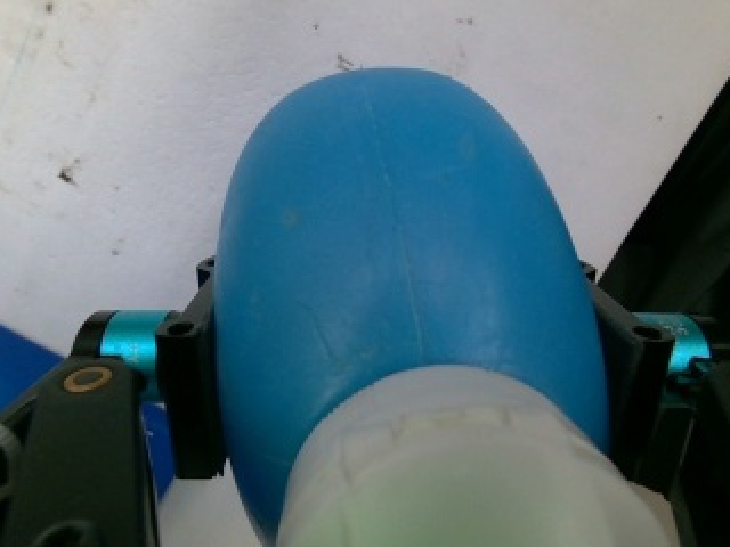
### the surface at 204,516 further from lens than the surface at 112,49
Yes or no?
yes

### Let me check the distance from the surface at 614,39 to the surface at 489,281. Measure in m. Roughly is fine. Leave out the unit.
0.22

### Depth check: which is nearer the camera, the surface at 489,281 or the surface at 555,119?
surface at 489,281

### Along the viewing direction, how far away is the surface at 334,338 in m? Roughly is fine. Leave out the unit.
0.07

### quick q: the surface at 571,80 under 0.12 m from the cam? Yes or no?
no

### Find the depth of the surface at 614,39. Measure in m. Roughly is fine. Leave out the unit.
0.23

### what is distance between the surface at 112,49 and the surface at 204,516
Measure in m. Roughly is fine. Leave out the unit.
0.25

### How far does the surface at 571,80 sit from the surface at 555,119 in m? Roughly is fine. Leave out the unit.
0.02

